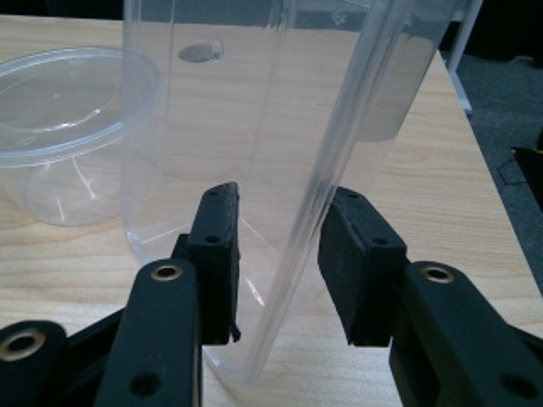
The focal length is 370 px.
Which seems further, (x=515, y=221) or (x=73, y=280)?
(x=515, y=221)

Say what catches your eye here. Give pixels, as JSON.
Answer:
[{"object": "clear rectangular tub", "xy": [257, 128]}, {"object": "round clear tub", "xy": [43, 128]}]

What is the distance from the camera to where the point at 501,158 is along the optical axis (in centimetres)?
130.9

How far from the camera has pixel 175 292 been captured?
64mm

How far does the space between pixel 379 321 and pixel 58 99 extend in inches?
9.06

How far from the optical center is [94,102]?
0.22 metres

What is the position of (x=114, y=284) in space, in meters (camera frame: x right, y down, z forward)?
(-0.083, 0.043, 0.190)

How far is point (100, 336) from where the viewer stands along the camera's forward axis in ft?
0.21

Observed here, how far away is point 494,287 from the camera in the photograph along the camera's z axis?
196 millimetres

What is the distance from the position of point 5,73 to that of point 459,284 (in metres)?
0.28

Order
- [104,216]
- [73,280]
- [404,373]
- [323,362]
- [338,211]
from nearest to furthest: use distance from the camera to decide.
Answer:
[404,373] < [338,211] < [323,362] < [73,280] < [104,216]

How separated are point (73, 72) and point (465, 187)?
0.27 m

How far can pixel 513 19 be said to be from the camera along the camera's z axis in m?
1.72

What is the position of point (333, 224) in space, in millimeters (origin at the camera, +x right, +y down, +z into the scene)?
(16, 5, 95)

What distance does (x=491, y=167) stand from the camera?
127.5cm

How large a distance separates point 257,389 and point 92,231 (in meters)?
0.13

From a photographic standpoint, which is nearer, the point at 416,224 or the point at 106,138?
the point at 106,138

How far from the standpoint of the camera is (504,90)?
1650mm
